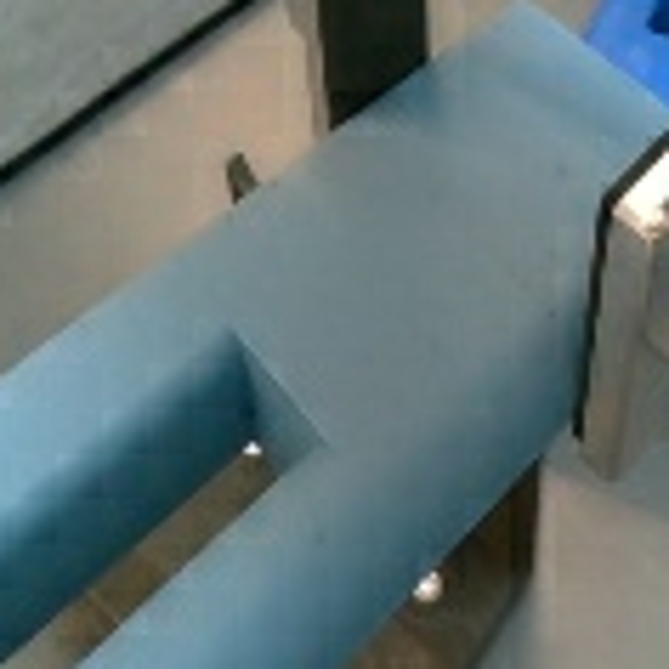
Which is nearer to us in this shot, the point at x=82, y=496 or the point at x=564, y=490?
The point at x=82, y=496
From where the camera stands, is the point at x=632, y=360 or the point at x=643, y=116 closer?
The point at x=632, y=360
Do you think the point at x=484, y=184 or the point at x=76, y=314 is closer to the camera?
The point at x=484, y=184
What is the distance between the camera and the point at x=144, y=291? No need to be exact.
Around 133 mm
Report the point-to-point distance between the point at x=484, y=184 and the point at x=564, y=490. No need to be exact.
Around 182 mm
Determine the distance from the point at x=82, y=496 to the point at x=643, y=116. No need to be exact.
Around 96 mm
